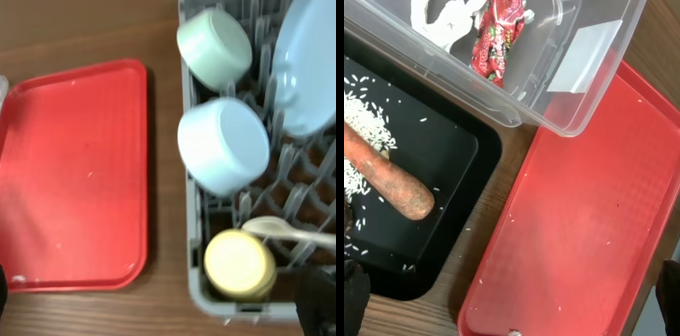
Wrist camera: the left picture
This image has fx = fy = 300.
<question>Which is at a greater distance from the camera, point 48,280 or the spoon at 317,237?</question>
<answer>point 48,280</answer>
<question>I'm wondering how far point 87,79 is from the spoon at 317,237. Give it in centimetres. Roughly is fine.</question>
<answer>47</answer>
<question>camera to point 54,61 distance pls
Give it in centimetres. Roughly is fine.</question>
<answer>63</answer>
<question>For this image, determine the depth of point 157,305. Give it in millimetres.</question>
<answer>382</answer>
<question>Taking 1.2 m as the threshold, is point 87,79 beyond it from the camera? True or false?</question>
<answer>false</answer>
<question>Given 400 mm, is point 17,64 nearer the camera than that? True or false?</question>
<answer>false</answer>
